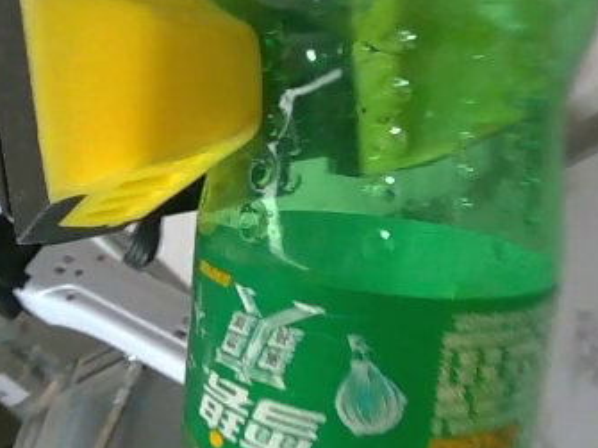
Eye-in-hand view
230 millimeters: is the green bottle at (x=386, y=304) farther than that from the camera?

No.

Say the depth of the surface at (x=507, y=247).

98 millimeters.

in the picture how much farther away the surface at (x=52, y=418) is than the surface at (x=56, y=163)

798 millimeters.

